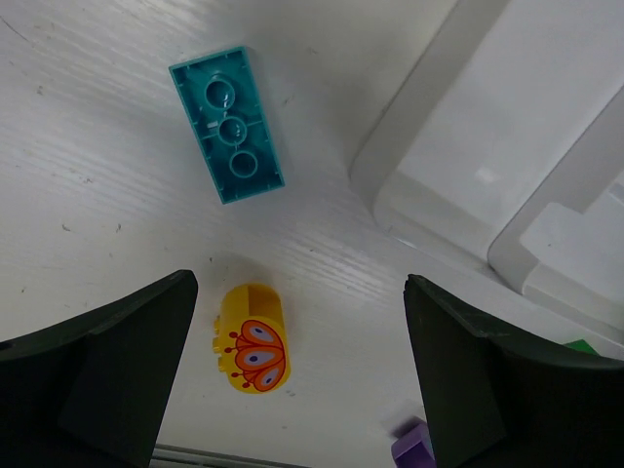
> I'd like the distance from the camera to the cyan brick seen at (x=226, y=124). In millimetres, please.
roughly 170 millimetres
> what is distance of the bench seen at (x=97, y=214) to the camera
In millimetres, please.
roughly 198 millimetres
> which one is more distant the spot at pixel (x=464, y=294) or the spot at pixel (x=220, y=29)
the spot at pixel (x=464, y=294)
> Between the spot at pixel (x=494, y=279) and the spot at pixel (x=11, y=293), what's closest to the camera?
the spot at pixel (x=11, y=293)
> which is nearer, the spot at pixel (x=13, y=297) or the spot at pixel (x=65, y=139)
the spot at pixel (x=65, y=139)
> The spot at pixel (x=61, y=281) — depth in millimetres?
roughly 213 millimetres
